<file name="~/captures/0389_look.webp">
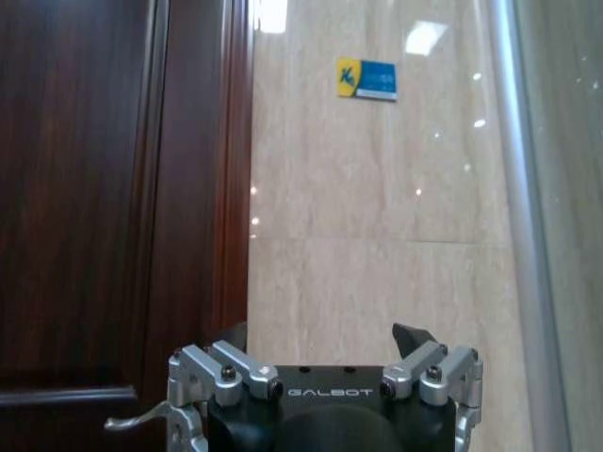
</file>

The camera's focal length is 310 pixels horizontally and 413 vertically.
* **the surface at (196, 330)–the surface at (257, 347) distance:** 12.0 cm
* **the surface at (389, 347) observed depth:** 59.2 cm
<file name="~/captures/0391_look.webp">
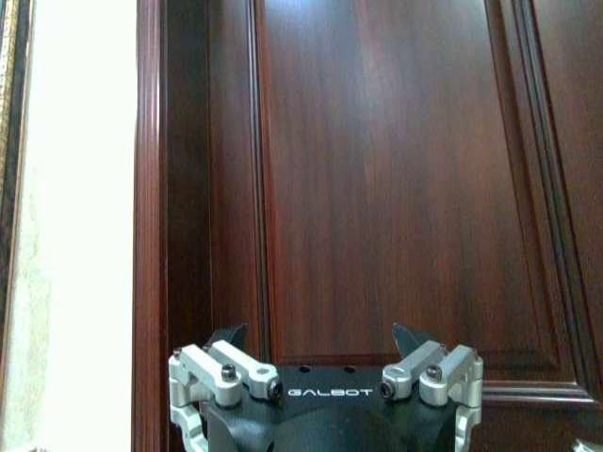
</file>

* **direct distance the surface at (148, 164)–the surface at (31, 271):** 44.1 cm
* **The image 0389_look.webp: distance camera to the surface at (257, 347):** 55.2 cm
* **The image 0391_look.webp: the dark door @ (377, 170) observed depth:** 45.9 cm
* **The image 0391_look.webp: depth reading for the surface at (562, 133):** 34.6 cm
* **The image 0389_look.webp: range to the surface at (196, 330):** 57.0 cm
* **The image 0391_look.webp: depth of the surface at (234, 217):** 59.9 cm
